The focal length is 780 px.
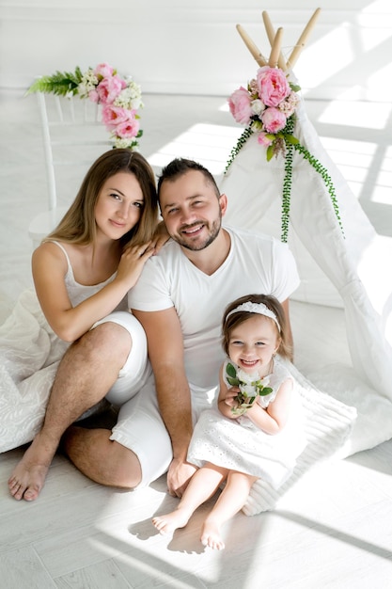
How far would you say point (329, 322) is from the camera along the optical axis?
3344mm

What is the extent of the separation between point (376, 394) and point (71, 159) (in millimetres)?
3195

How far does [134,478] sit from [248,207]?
1.26m

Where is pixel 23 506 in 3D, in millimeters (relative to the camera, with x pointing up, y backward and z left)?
(-616, -2264, 503)

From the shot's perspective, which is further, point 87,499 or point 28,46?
point 28,46

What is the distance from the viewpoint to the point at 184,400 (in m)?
2.43

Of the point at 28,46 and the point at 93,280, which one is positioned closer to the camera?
the point at 93,280

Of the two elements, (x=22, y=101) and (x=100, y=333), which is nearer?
(x=100, y=333)

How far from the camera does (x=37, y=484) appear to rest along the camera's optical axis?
2311mm

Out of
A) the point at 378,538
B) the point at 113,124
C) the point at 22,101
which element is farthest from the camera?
the point at 22,101

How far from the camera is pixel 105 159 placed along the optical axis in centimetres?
249

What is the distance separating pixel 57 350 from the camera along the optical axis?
2.68m

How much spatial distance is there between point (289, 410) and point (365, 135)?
4171 mm

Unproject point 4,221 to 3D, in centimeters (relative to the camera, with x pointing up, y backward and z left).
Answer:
(41, -438, 108)

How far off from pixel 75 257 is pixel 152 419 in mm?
578

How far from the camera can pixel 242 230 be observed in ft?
8.49

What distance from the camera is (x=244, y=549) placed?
2.12 metres

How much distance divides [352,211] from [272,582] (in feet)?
5.26

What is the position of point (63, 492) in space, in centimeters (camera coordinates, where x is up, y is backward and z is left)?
(-59, -233, 40)

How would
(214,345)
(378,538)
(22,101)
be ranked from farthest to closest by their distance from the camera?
(22,101), (214,345), (378,538)

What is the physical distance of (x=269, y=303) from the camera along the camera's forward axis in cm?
235

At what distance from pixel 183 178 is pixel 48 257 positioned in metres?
0.49

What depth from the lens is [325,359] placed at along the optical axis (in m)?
3.05
